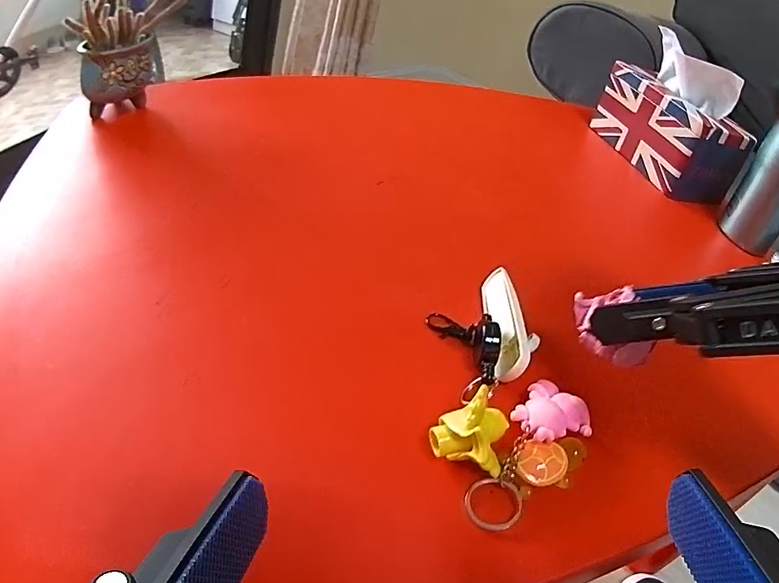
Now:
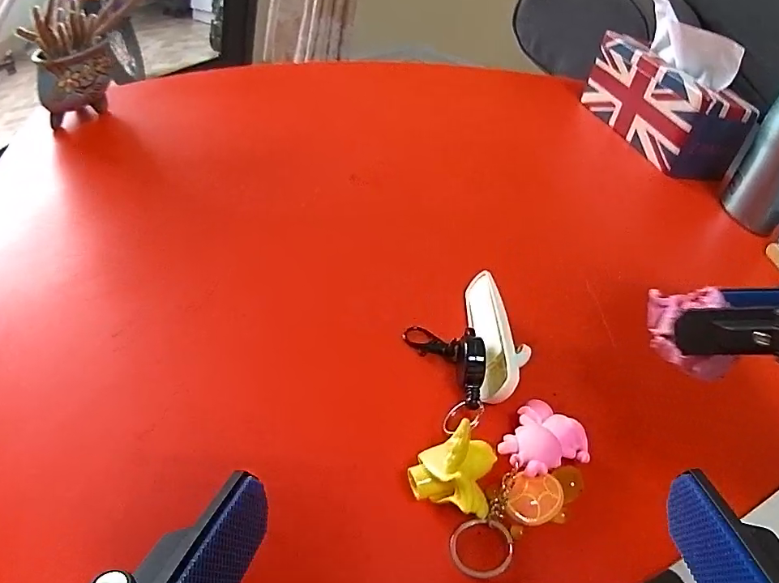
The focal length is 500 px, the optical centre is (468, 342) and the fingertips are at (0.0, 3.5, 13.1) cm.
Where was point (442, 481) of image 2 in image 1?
[462, 436]
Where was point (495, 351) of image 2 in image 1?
[509, 335]
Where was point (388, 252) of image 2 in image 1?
[412, 248]
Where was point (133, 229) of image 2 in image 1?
[172, 214]
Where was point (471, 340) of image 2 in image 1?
[488, 324]
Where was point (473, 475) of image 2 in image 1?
[488, 438]
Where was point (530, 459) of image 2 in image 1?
[539, 426]
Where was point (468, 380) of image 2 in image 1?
[484, 358]
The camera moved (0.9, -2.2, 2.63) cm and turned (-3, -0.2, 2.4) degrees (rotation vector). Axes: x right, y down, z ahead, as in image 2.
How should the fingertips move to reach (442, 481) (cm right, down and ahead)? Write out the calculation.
Match in image 1: (462, 436)
Lens distortion: small
With the camera's turn undone = (462, 436) rotated by (3, 0.2, -2.4) degrees = (467, 409)
Parallax in y = 409 - 481 = -72 px
Pixels from centre = 409 - 342 = 67 px
Depth = (focal length × move down - pixels from centre × move ahead) / parallax = (500 × (-2.2) - 67 × 2.63) / (-72) = (-1100 - 176.21) / (-72) = -1276.21 / (-72) = 17.7 cm
Right of the camera ≈ -0.9 cm
Down from the camera ≈ 5.1 cm
From the fingertips = (right, down, depth) - fingertips = (-0.9, 5.1, 17.7) - (0.0, 3.5, 13.1) = (-0.9, 1.6, 4.6) cm
Between the fingers? no
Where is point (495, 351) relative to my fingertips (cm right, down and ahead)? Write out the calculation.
Match in image 1: (509, 335)
Lens distortion: small
With the camera's turn undone = (509, 335) rotated by (3, 0.2, -2.4) degrees = (510, 307)
Parallax in y = 307 - 351 = -44 px
Pixels from centre = 307 - 342 = -35 px
Depth = (focal length × move down - pixels from centre × move ahead) / parallax = (500 × (-2.2) - (-35) × 2.63) / (-44) = (-1100 - (-92.05)) / (-44) = -1007.95 / (-44) = 22.9 cm
Right of the camera = (x - centre x) × depth / focal length = (495 - 468) × 22.9 / 500 = 1.2 cm
Down from the camera = (y - centre y) × depth / focal length = (351 - 342) × 22.9 / 500 = 0.4 cm
From the fingertips = (right, down, depth) - fingertips = (1.2, 0.4, 22.9) - (0.0, 3.5, 13.1) = (1.2, -3.1, 9.8) cm
Between the fingers? no
